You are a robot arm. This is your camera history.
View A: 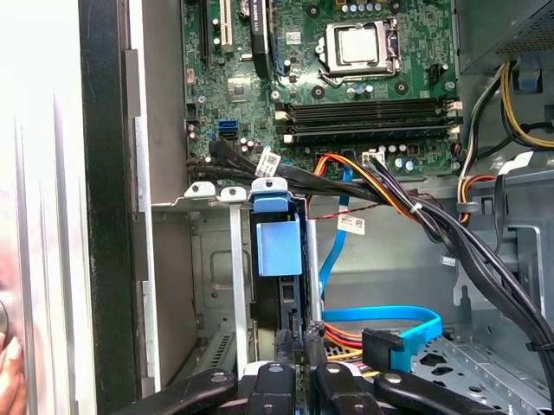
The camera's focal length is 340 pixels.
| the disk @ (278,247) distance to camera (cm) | 16.7 |
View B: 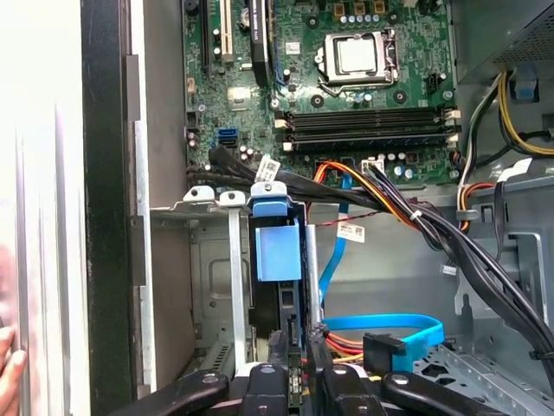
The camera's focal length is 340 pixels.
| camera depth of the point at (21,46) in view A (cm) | 33.4 |
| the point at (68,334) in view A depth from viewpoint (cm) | 33.1 |
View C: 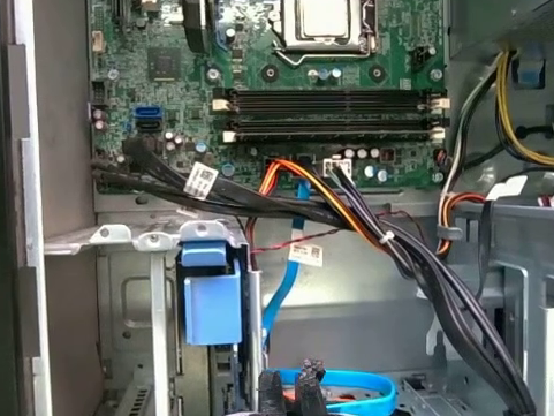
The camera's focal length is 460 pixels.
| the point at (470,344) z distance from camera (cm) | 22.5 |
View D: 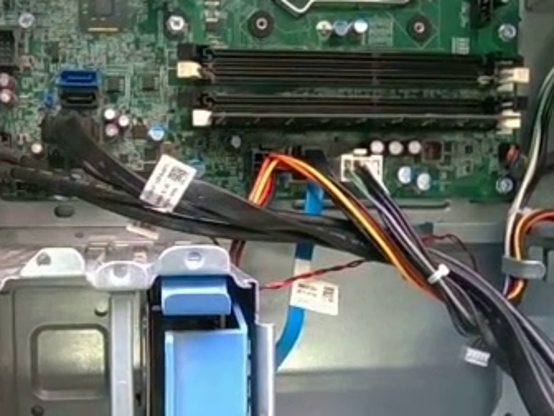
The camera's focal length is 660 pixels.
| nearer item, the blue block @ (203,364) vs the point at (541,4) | blue block @ (203,364) |
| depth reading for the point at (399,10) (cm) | 31.7 |
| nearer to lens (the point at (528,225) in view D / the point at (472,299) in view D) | point at (472,299) in view D |
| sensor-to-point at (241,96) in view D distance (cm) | 29.2 |
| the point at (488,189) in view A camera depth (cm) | 26.0 |
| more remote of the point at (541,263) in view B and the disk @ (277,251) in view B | point at (541,263) in view B |
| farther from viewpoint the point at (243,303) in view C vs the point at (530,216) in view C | point at (530,216) in view C |
